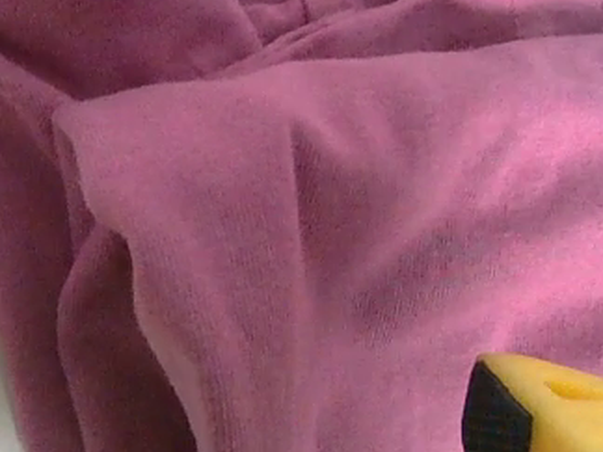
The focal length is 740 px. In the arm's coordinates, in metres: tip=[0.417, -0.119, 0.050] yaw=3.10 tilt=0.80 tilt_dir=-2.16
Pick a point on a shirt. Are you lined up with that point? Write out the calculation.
Shirt: pixel (373, 170)
Where the gripper would land, going straight down: (217, 386)
Gap right in the picture ≈ 0.023 m
Gap up in the picture ≈ 0.029 m
Picture right, in the arm's axes = (cos(yaw), sin(yaw)) = (cos(3.10), sin(3.10)) = (-0.999, 0.042)
Picture up, in the arm's axes = (-sin(yaw), cos(yaw)) = (-0.042, -0.999)
Move = gap right × picture right + gap up × picture up = 0.023 × (-0.999, 0.042) + 0.029 × (-0.042, -0.999) = (-0.024, -0.028) m
Goal = tip + move = (0.417, -0.119) + (-0.024, -0.028) = (0.393, -0.147) m
Distance to move = √((-0.024)² + (-0.028)²) = 0.037 m
Lined up (within 0.02 m)? 0.037 ≥ 0.02, so no
